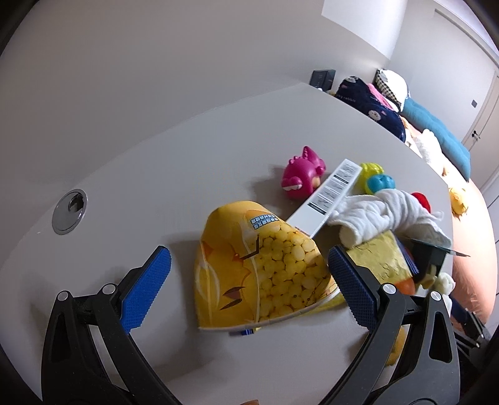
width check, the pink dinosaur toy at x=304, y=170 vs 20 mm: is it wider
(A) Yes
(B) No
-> (A) Yes
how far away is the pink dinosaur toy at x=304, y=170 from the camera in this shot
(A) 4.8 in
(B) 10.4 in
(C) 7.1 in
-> (C) 7.1 in
